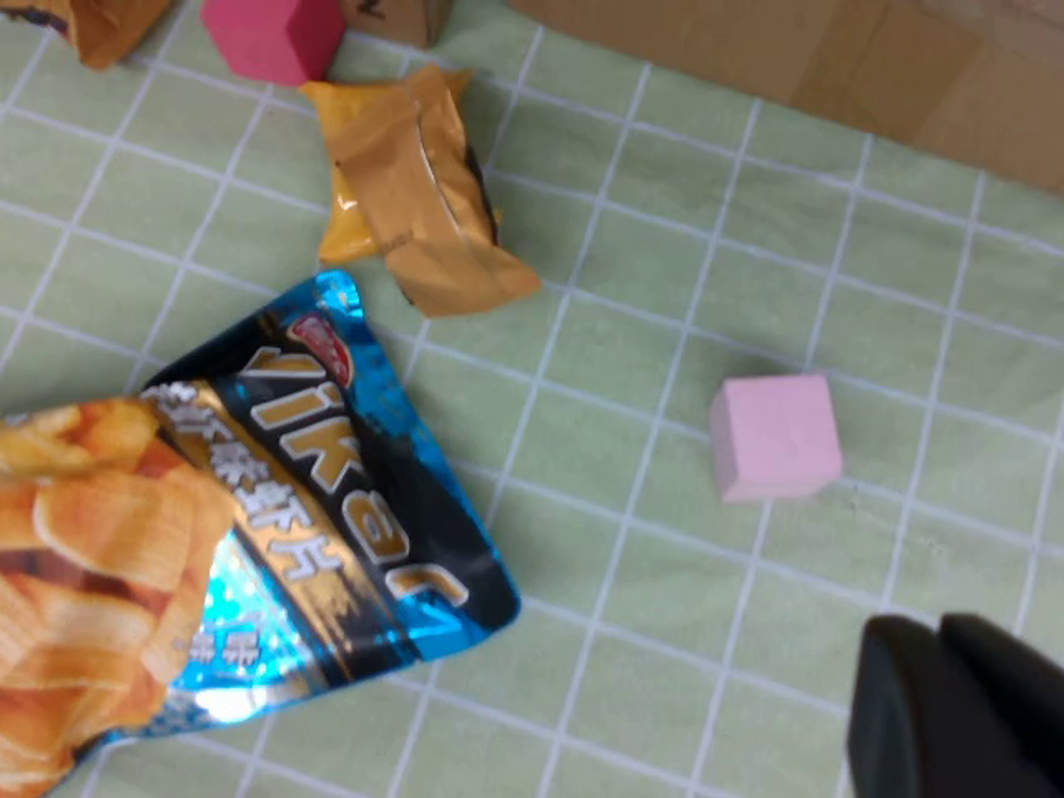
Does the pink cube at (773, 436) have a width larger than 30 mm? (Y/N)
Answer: Y
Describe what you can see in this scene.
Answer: A shiny snack bag with pictures of chips lies on a cloth with a grid pattern, near some small wrapped packets. A few small blocks sit around it, and part of a cardboard box runs along the top. A dark shape, probably part of the gripper, shows in the bottom right corner.
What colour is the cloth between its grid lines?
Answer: Pale green
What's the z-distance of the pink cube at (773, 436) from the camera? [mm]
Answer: Roughly 352 mm
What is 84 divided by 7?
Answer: 84 divided by 7 is 12.
